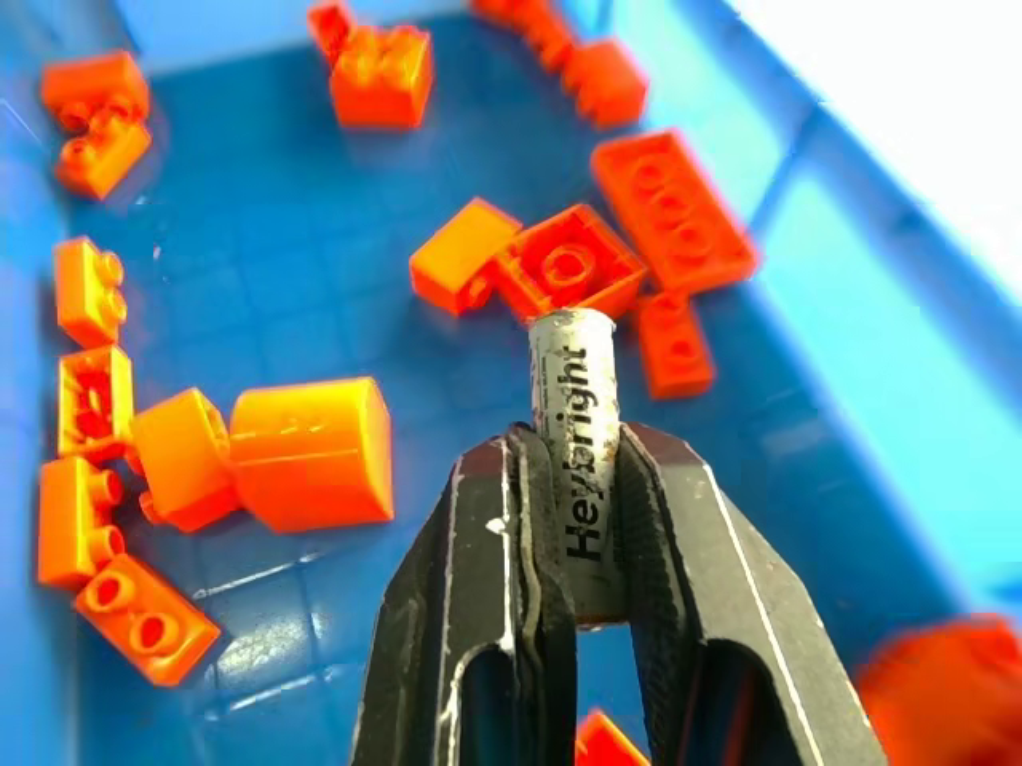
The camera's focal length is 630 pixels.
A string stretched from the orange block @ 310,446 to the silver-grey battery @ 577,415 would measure 3 in.
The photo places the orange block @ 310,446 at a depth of 5 in.
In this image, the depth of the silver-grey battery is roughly 4 in.
